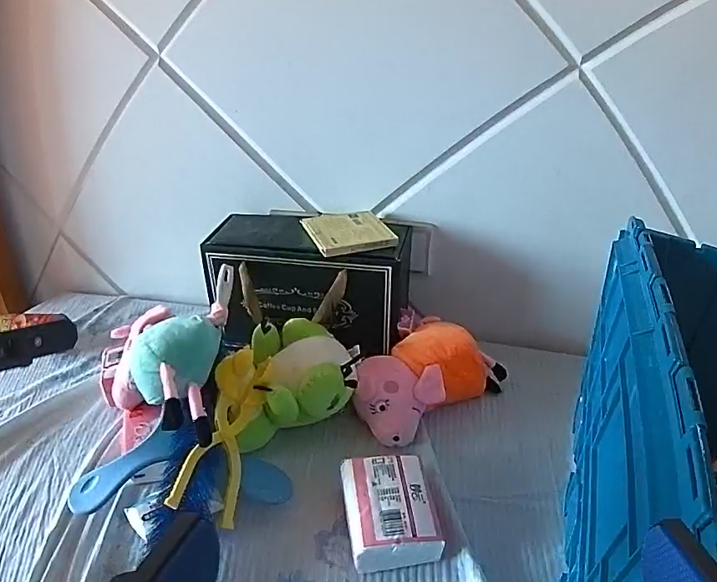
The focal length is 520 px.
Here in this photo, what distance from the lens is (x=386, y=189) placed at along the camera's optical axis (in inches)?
28.75

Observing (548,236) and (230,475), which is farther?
(548,236)

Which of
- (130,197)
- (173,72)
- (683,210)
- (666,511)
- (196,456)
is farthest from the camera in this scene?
(130,197)

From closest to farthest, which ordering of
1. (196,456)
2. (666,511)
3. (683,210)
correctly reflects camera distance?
1. (666,511)
2. (196,456)
3. (683,210)

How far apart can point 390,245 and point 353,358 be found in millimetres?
153

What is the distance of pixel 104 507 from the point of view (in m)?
0.527

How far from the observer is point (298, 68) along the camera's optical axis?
66.9cm

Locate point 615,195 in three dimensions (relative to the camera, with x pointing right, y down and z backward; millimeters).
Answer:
(349, -143, -645)

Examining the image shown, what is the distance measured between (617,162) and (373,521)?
0.548 metres

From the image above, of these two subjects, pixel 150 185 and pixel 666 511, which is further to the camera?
pixel 150 185

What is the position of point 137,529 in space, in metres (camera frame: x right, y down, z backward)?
(-0.258, 0.255, -0.496)

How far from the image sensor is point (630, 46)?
1.768 feet

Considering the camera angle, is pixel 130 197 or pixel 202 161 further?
pixel 130 197

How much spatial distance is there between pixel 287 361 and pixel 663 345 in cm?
42.6

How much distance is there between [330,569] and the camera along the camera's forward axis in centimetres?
47.0

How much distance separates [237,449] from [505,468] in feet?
1.035

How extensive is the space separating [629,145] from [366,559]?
60.4 centimetres

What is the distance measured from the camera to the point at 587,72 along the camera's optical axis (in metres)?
0.574

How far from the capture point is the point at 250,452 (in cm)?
60.3

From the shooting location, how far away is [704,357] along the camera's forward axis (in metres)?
0.494

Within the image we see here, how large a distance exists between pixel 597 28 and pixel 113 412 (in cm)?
82.7

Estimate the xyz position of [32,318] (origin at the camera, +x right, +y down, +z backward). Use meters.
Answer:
(-0.570, 0.023, -0.765)

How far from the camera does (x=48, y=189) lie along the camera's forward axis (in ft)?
2.845
